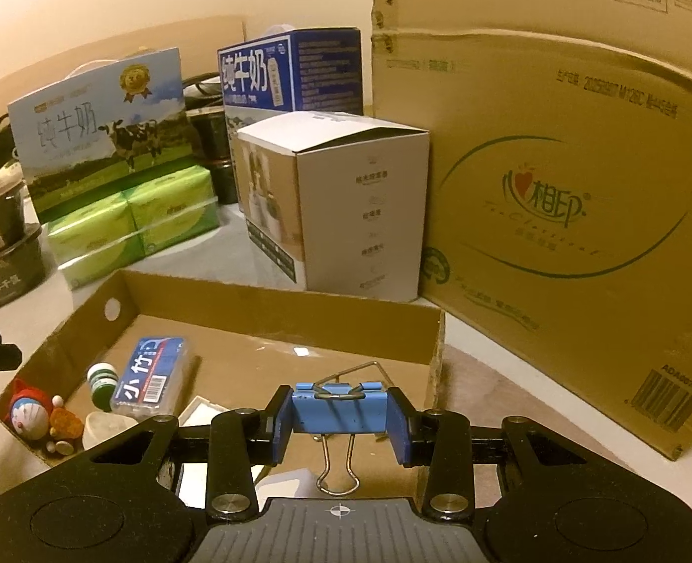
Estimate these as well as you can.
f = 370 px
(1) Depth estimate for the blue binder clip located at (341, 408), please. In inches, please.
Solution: 4.8 inches
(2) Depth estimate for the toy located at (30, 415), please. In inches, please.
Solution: 7.9 inches
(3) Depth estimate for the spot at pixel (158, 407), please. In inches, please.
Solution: 9.8 inches
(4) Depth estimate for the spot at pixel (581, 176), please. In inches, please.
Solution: 8.3 inches
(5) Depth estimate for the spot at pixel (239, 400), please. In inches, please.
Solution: 11.4 inches
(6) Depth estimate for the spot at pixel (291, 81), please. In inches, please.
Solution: 13.7 inches
